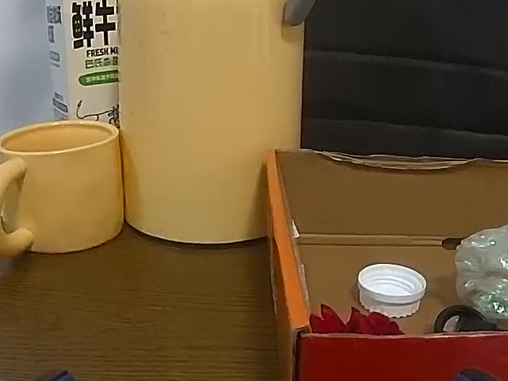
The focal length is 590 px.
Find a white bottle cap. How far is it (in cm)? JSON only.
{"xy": [393, 291], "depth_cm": 33.5}
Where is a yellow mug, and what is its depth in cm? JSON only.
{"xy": [53, 195], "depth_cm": 38.8}
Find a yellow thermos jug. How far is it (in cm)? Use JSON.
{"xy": [219, 0], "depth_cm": 36.1}
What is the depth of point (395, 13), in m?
0.498
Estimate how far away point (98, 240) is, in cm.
41.9
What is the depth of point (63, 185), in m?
0.388
